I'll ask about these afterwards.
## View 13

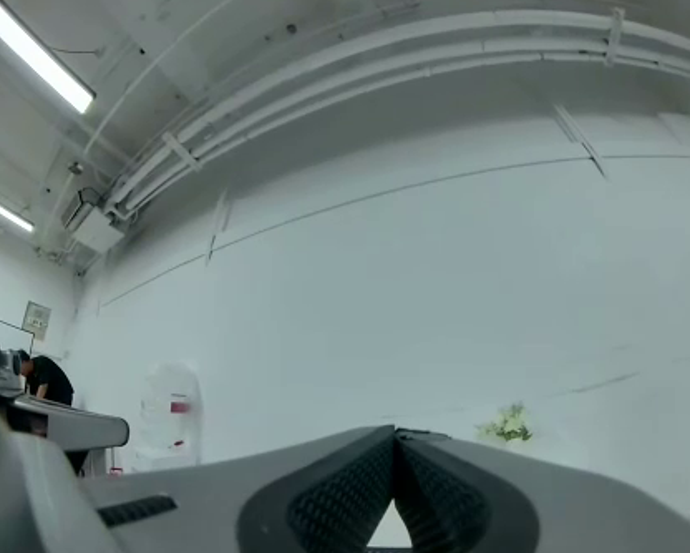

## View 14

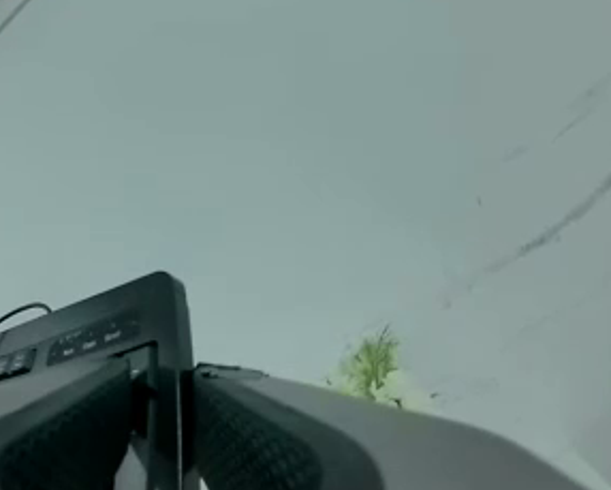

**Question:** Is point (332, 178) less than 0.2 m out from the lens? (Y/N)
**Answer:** N

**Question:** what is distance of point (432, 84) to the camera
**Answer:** Estimated at 0.48 m.

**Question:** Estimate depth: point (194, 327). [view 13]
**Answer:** I'd say 1.62 m.

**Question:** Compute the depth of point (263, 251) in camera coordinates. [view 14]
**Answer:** Point (263, 251) sits about 0.49 m away.

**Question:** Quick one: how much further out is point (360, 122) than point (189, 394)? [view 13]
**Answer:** Around 0.55 m, I think.

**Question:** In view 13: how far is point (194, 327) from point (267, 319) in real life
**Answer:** My estimate is 0.68 m.

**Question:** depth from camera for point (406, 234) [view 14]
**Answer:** Roughly 0.48 m.

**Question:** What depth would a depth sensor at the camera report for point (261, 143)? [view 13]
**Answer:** Around 2.43 m.

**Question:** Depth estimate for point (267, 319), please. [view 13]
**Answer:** The depth is 1.35 m.

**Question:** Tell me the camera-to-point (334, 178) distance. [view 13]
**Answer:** The camera is 1.71 m from point (334, 178).

